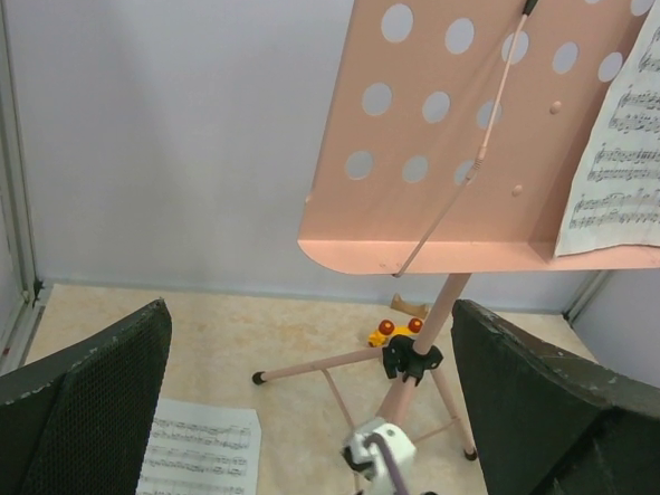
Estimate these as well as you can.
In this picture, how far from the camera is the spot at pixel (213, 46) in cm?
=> 68.4 centimeters
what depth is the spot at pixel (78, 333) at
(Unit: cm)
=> 76.9 centimeters
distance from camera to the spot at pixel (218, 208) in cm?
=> 84.7 centimeters
